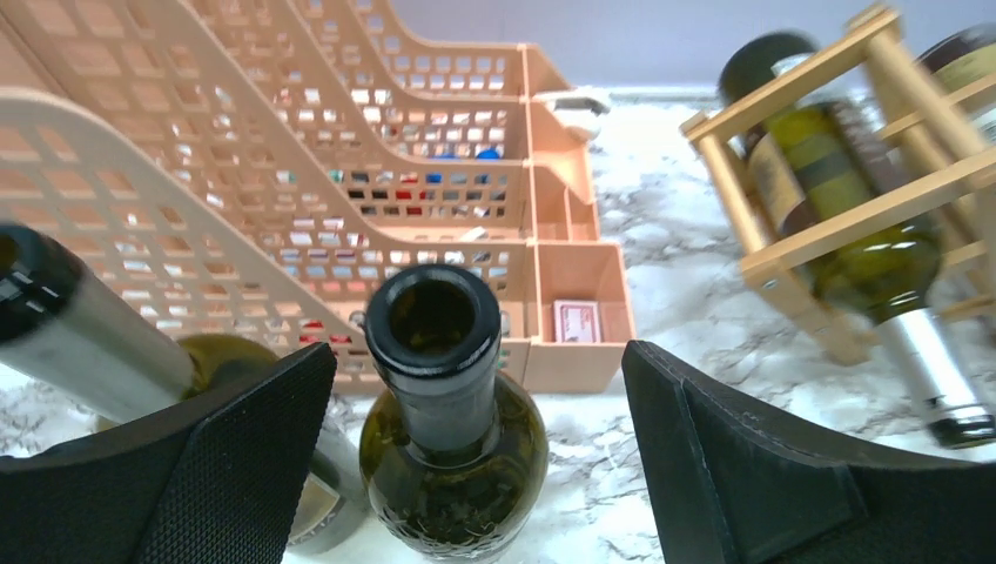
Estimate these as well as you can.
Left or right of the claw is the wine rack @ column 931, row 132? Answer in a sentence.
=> It's right for the wine rack @ column 931, row 132.
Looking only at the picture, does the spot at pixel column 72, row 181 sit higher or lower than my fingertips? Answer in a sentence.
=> In the picture, the spot at pixel column 72, row 181 appears higher than the fingertips.
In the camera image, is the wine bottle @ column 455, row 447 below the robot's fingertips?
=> Yes.
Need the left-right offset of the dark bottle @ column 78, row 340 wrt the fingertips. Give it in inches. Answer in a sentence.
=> I'd say 4 in left.
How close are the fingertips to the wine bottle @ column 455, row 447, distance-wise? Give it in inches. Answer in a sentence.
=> Distance is 1 in.
